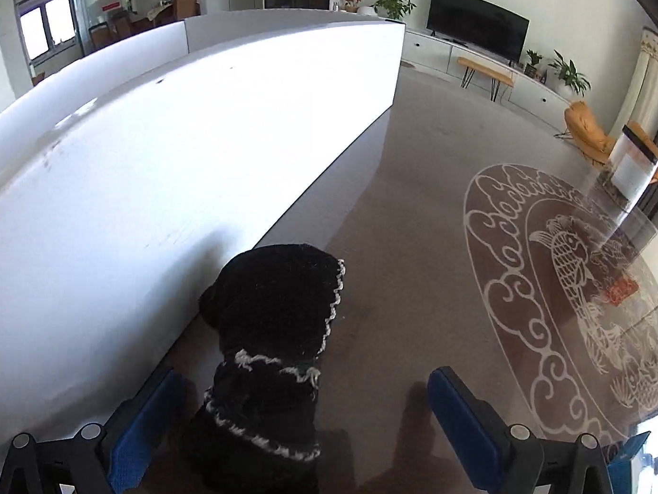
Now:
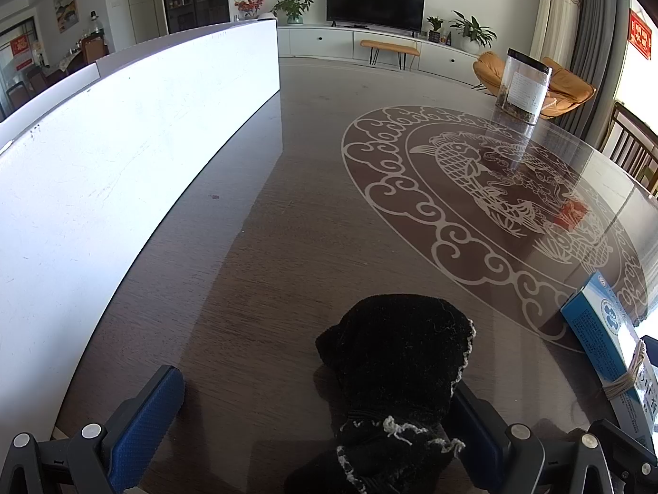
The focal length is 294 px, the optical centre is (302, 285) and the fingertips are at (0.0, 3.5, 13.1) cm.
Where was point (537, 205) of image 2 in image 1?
[623, 331]
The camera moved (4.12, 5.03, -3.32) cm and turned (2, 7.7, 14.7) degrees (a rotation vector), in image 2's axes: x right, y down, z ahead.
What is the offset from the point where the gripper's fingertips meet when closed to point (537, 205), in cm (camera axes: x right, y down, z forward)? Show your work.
Same point in image 1: (623, 331)
Lens distortion: too large to triangulate
Depth ~ 20.1 cm
Right of the camera ~ 22.0 cm
Down from the camera ~ -7.5 cm
From the fingertips = (right, down, depth) - fingertips = (22.0, -7.5, 20.1) - (0.0, 3.5, 13.1) = (22.0, -11.0, 7.0) cm
Between the fingers? no
